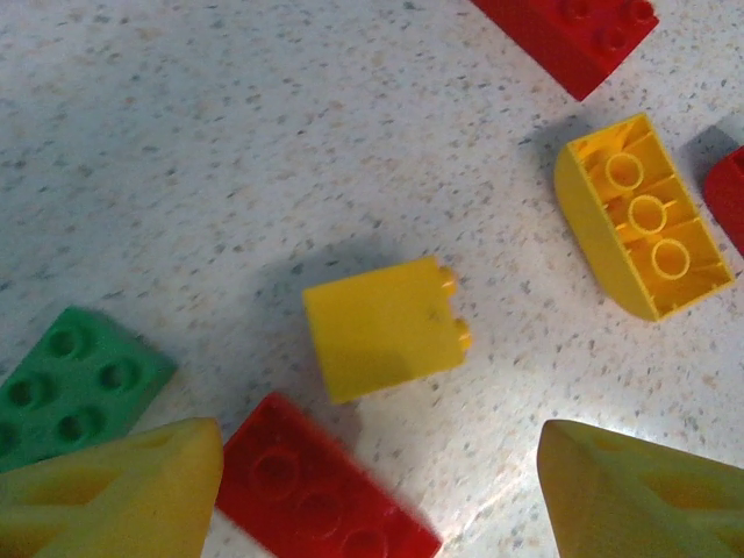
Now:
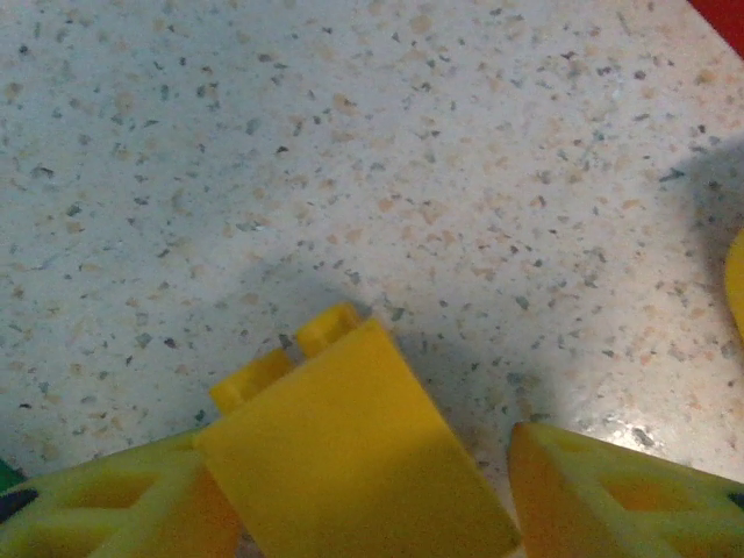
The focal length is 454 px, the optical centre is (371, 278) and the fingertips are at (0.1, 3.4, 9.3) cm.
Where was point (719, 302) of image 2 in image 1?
[557, 210]
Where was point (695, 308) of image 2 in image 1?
[545, 213]
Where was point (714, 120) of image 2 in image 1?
[543, 111]
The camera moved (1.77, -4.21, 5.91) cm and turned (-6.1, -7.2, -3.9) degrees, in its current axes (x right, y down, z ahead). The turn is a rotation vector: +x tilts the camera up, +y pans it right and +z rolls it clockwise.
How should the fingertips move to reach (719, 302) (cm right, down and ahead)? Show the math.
In image 1: (557, 210)
Lens distortion: small
With the camera's turn undone = (557, 210) rotated by (6.1, 7.2, 3.9) degrees = (639, 170)
Parallax in y = 170 - 302 = -132 px
Pixels from centre = 170 - 278 = -108 px
Depth = (focal length * move down - pixels from centre * move ahead) / parallax = (454 * (-4.21) - (-108) * 5.91) / (-132) = (-1911.34 - (-638.28)) / (-132) = -1273.06 / (-132) = 9.6 cm
Right of the camera = (x - centre x) * depth / focal length = (719 - 371) * 9.6 / 454 = 7.4 cm
Down from the camera = (y - centre y) * depth / focal length = (302 - 278) * 9.6 / 454 = 0.5 cm
From the fingertips = (right, down, depth) - fingertips = (7.4, 0.5, 9.6) - (0.1, 3.4, 9.3) = (7.3, -2.9, 0.3) cm
Would closing now pinch that exact spot? no
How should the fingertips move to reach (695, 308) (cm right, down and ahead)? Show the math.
In image 1: (545, 213)
Lens distortion: small
With the camera's turn undone = (545, 213) rotated by (6.1, 7.2, 3.9) degrees = (625, 172)
Parallax in y = 172 - 308 = -136 px
Pixels from centre = 172 - 278 = -106 px
Depth = (focal length * move down - pixels from centre * move ahead) / parallax = (454 * (-4.21) - (-106) * 5.91) / (-136) = (-1911.34 - (-626.46)) / (-136) = -1284.88 / (-136) = 9.4 cm
Right of the camera = (x - centre x) * depth / focal length = (695 - 371) * 9.4 / 454 = 6.7 cm
Down from the camera = (y - centre y) * depth / focal length = (308 - 278) * 9.4 / 454 = 0.6 cm
From the fingertips = (right, down, depth) - fingertips = (6.7, 0.6, 9.4) - (0.1, 3.4, 9.3) = (6.6, -2.8, 0.1) cm
Would closing now pinch that exact spot? no
